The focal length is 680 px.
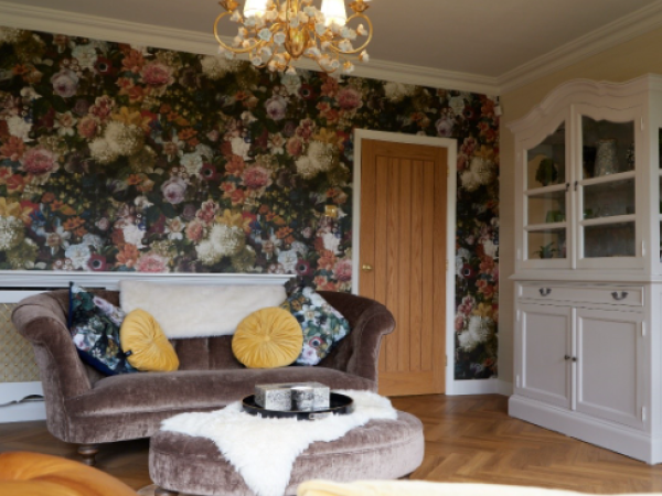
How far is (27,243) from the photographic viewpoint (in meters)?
4.00

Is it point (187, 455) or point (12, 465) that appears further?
point (187, 455)

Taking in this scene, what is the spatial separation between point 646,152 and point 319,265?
218 centimetres

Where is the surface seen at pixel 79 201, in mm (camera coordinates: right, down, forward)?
(-1526, -285, 4116)

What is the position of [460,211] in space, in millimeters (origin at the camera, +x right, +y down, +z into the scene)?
(980, -279, 5099)

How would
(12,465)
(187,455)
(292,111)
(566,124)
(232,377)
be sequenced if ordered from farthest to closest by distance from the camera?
(292,111), (566,124), (232,377), (187,455), (12,465)

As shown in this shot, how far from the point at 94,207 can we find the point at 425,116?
244cm

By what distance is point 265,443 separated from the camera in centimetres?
212

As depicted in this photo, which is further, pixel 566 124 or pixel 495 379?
pixel 495 379

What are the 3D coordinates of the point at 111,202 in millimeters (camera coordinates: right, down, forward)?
(-1353, -283, 4181)

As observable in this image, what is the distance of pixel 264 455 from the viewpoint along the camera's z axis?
2078 millimetres

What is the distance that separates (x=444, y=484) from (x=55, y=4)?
4.03 meters

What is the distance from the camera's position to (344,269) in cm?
474

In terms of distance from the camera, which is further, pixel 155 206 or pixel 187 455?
pixel 155 206

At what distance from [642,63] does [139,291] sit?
318 centimetres

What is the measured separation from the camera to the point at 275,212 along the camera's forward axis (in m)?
4.57

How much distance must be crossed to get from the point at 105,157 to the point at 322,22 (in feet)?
7.36

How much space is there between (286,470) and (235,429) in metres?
0.25

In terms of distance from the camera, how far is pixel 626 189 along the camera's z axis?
3.55m

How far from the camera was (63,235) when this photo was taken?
4.07 meters

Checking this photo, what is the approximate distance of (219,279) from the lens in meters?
4.32

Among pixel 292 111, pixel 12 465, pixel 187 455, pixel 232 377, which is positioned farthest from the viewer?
pixel 292 111

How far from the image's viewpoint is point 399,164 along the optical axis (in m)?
4.96
